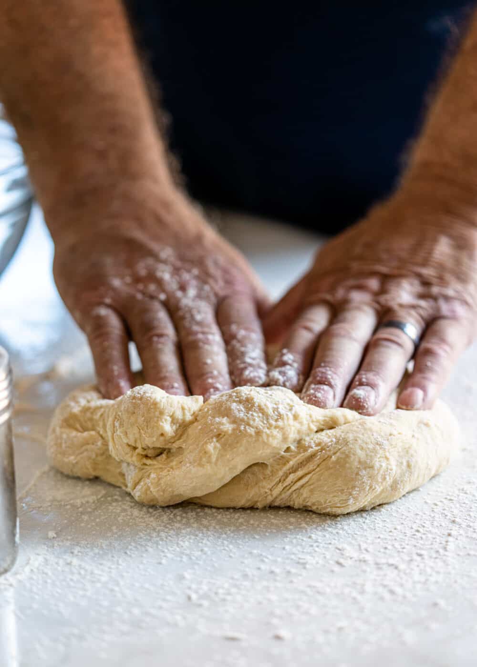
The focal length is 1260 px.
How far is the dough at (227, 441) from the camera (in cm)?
64.0
